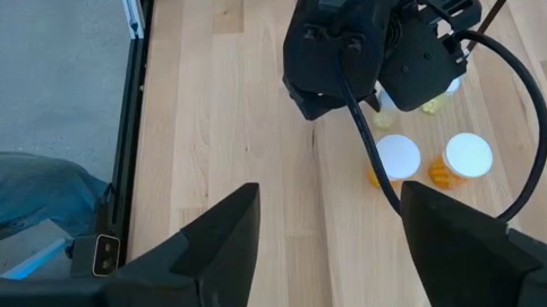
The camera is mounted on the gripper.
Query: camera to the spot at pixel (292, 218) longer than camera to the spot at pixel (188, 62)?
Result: no
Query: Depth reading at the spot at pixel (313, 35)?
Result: 19.7 cm
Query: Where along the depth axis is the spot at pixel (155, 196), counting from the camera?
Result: 47.8 cm
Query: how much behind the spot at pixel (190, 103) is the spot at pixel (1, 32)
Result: 111.7 cm
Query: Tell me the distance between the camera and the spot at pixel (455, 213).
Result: 8.0 cm
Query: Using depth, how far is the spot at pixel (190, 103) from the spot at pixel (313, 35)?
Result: 34.8 cm
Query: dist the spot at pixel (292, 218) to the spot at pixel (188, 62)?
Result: 27.3 cm
